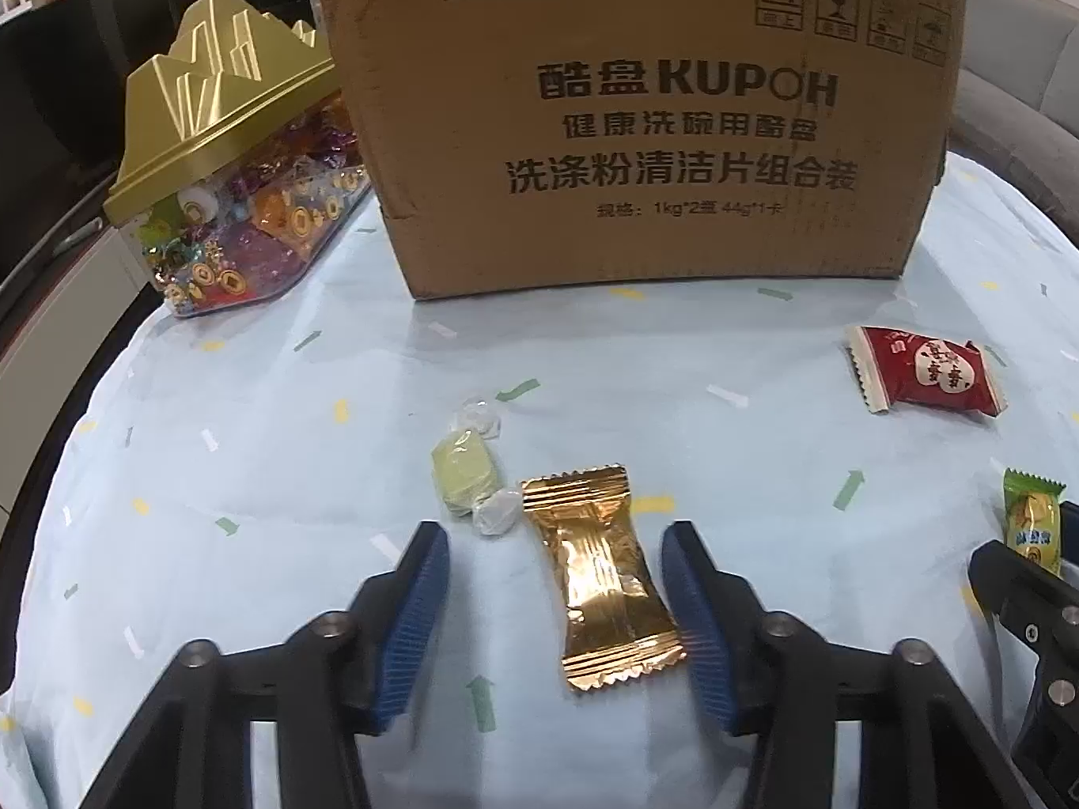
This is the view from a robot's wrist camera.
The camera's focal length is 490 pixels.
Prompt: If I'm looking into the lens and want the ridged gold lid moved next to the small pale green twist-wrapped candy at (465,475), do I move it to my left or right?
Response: left

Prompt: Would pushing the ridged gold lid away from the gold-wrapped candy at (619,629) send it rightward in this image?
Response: no

